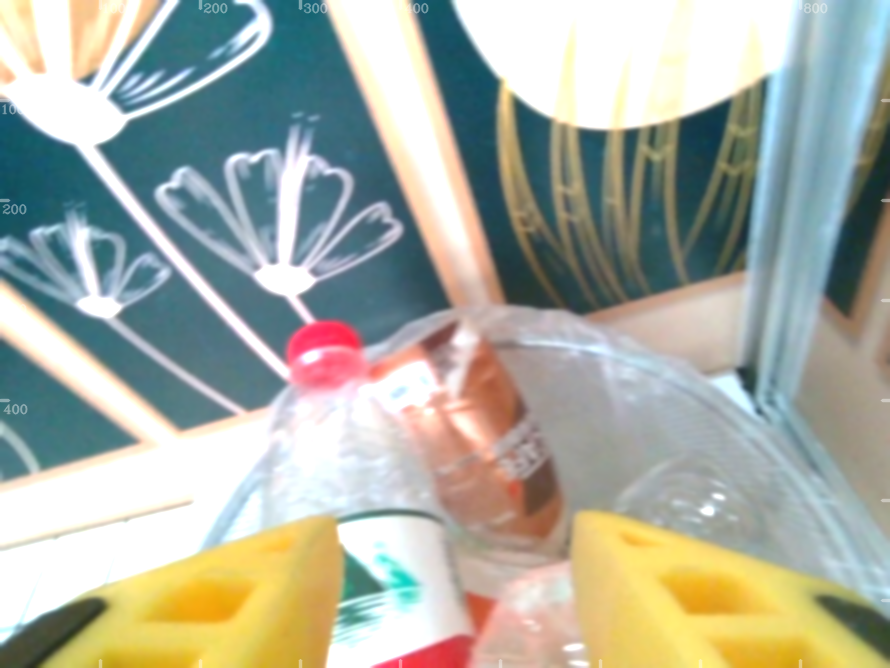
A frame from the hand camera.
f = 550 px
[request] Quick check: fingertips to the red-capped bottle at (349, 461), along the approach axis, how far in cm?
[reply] 10.0 centimetres
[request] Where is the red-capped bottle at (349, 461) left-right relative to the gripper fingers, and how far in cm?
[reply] left by 3.9 centimetres
